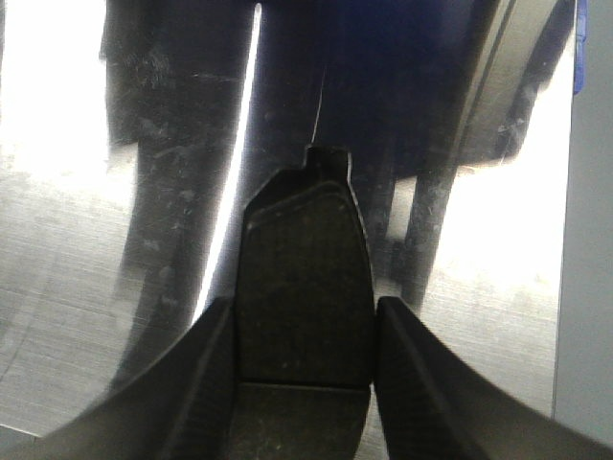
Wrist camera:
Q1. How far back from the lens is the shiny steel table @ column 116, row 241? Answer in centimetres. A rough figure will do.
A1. 29 cm or so.

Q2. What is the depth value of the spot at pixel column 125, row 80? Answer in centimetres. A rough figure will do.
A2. The camera is 32 cm from the spot at pixel column 125, row 80.

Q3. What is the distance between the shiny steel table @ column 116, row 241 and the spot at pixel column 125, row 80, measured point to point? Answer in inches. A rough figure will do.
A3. Around 4 in, point to point.

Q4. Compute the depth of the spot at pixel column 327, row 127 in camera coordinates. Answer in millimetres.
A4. Depth: 313 mm.

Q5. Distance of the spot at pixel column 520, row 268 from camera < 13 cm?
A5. no

